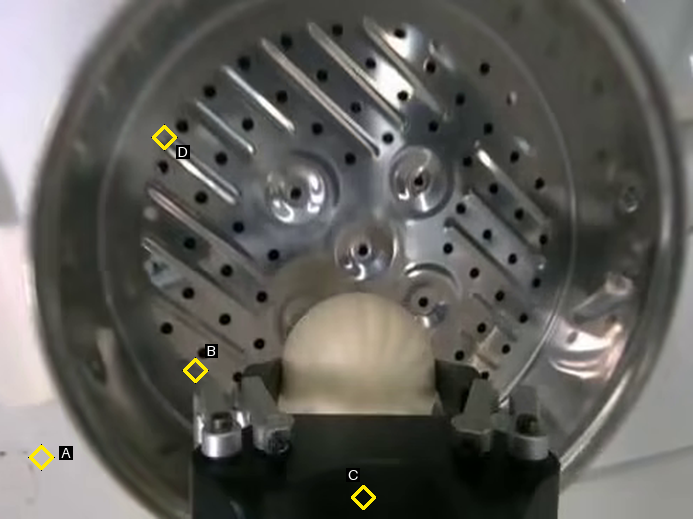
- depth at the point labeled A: 39 cm.
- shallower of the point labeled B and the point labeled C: The point labeled C.
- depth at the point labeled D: 23 cm.
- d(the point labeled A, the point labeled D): 33 cm.
